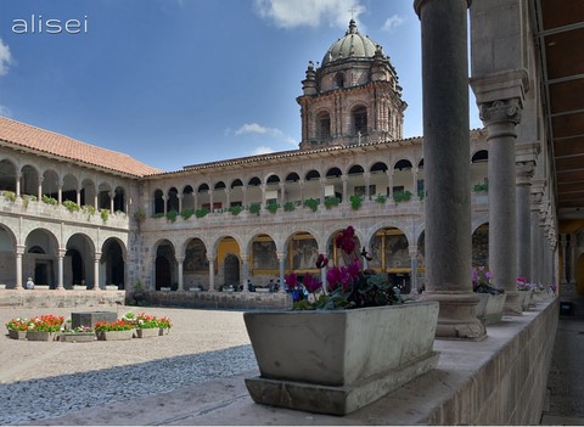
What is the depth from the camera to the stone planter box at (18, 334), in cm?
1189.1
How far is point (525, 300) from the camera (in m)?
8.512
